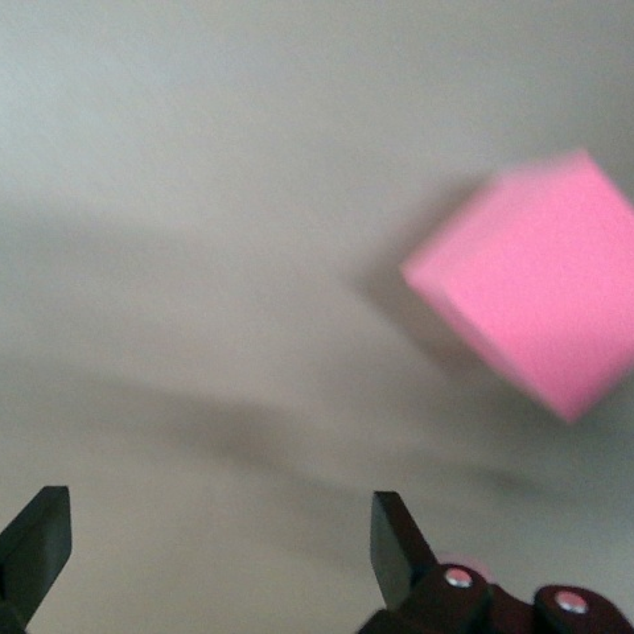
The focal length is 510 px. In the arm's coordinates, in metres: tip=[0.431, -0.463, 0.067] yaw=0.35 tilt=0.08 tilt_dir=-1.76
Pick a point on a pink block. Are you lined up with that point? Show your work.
Pink block: at (547, 271)
Going straight down, the gripper lands at: (238, 430)
Error right in the image: about 0.106 m
Error up in the image: about 0.075 m
Image right, in the arm's axes = (cos(yaw), sin(yaw)) = (cos(0.35), sin(0.35)) = (0.939, 0.343)
Image up, in the arm's axes = (-sin(yaw), cos(yaw)) = (-0.343, 0.939)
Move = error right * image right + error up * image up = 0.106 * (0.939, 0.343) + 0.075 * (-0.343, 0.939) = (0.074, 0.107) m
Goal = tip + move = (0.431, -0.463) + (0.074, 0.107) = (0.505, -0.356) m
Length of the move = sqrt(0.074^2 + 0.107^2) = 0.130 m
Lined up (within 0.02 m)? 0.130 >= 0.02, so no
